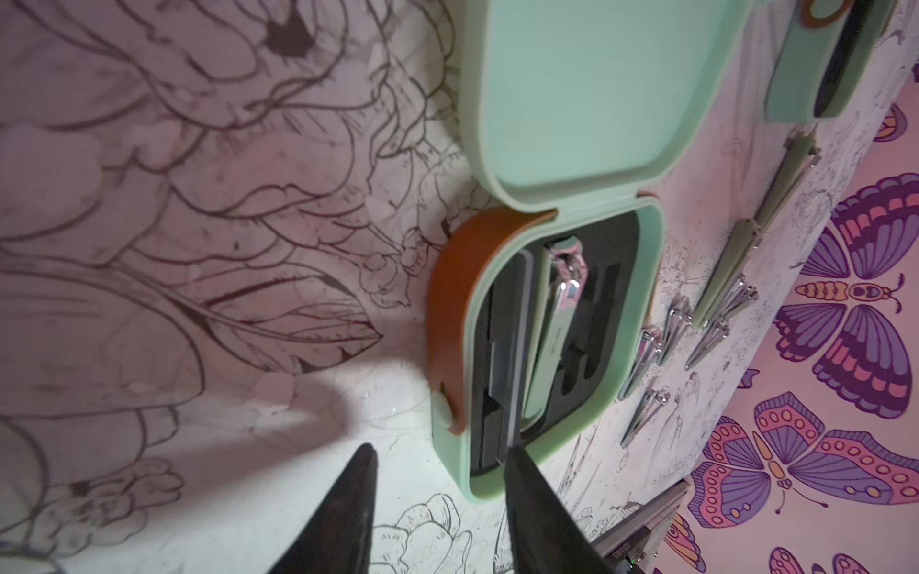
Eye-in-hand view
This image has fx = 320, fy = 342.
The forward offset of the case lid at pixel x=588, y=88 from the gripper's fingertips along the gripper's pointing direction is 3.1 cm.
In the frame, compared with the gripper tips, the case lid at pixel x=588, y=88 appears higher.
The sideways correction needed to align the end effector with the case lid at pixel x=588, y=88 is 3.7 cm right.
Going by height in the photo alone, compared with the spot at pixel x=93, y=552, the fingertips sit higher.
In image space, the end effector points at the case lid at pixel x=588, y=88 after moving up.
